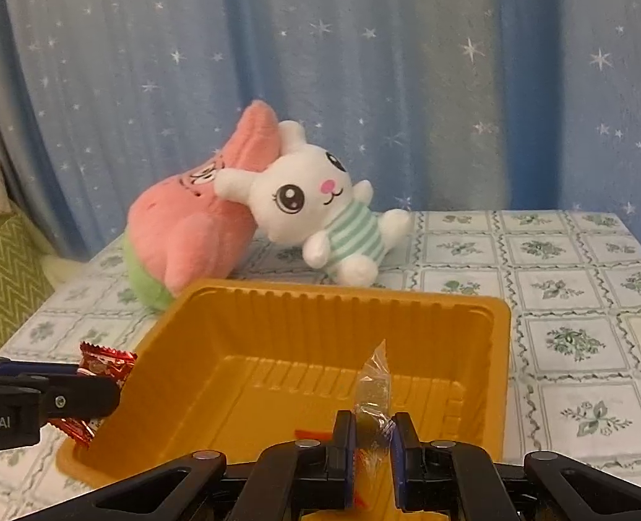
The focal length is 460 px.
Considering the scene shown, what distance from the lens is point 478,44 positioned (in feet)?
1.64

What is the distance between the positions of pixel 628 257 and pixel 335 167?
34.5 cm

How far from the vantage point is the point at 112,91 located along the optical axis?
35.89 inches

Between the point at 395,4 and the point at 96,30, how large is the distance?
0.67 m

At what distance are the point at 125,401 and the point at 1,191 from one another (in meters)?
1.20

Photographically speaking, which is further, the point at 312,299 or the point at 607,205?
the point at 607,205

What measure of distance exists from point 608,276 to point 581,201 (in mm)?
228

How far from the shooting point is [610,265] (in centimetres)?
43.8

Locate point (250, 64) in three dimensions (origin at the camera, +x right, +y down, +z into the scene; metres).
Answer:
(-0.136, -0.367, 0.808)

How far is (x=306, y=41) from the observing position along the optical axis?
671mm

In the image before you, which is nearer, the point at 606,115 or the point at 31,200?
the point at 606,115

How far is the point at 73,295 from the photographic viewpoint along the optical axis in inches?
23.04

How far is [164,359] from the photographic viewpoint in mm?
349

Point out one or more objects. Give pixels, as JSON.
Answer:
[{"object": "clear-wrapped caramel candy", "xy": [374, 392]}]

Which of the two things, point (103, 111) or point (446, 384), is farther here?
point (103, 111)

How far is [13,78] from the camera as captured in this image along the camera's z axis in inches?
41.58

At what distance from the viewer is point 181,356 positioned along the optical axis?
366 mm

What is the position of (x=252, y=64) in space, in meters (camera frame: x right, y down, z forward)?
(-0.133, -0.368, 0.807)
